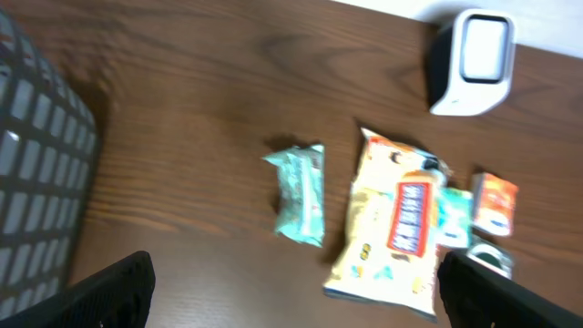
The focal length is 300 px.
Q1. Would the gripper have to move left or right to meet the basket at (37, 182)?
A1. Left, judging by the image.

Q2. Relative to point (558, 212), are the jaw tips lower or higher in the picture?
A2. The jaw tips are lower in the picture.

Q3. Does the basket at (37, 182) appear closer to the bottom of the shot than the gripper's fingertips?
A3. No.

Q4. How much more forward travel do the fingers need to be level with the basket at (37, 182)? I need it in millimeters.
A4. The basket at (37, 182) is 113 mm ahead.

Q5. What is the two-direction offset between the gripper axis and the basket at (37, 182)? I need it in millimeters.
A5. Shift 185 mm left and 33 mm down.

